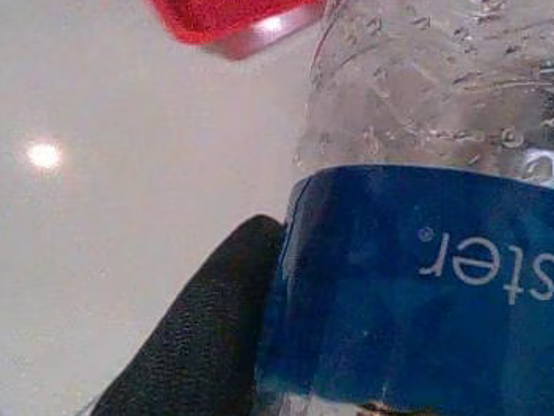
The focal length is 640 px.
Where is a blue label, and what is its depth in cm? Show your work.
Position in the image: (455, 294)
Edge pixels: (437, 412), (488, 176)
Span in pixels = sqrt((488 - 437)^2 + (412 - 176)^2) = 241 px
Physical span ≈ 2.5 cm
Distance from the camera = focal length * physical span / span in pixels = 640 * 2.5 / 241 = 6.6 cm
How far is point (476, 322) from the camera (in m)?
0.06
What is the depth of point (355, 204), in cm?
7.1
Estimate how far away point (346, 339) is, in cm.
6.6
